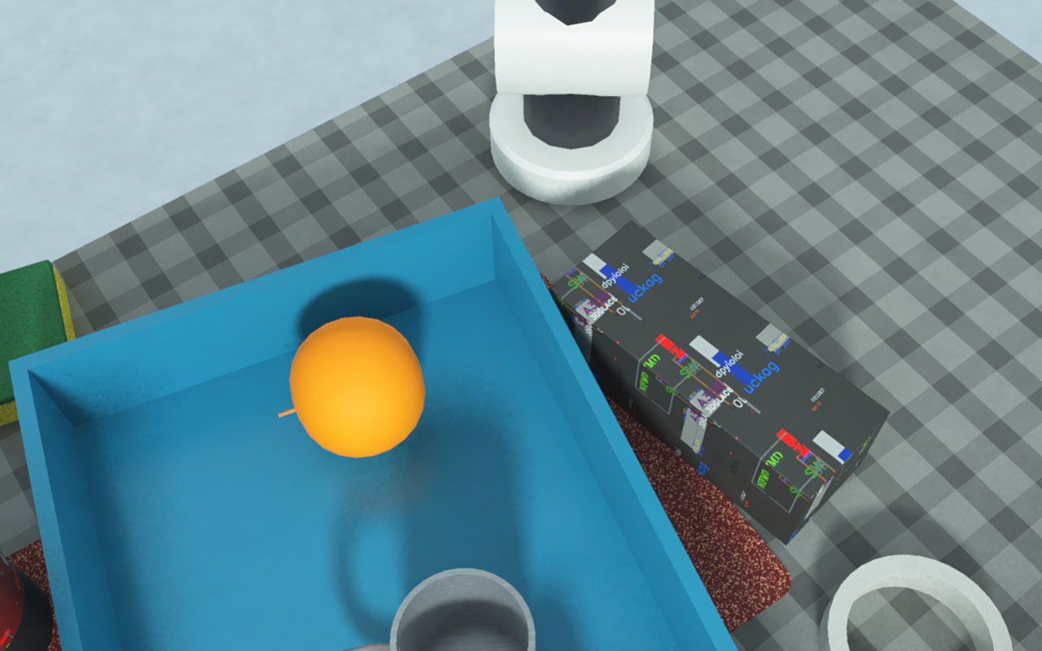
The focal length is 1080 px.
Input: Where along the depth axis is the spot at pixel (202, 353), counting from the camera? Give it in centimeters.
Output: Around 66.2 cm
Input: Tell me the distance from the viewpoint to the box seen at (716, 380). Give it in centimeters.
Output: Around 60.2 cm
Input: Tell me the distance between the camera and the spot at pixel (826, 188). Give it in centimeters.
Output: Around 76.5 cm
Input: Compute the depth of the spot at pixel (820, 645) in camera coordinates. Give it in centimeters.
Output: Around 58.6 cm
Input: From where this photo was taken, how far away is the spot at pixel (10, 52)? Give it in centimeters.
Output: Around 177.7 cm
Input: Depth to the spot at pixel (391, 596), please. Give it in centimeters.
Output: Around 60.8 cm
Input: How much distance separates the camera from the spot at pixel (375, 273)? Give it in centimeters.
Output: Around 66.7 cm
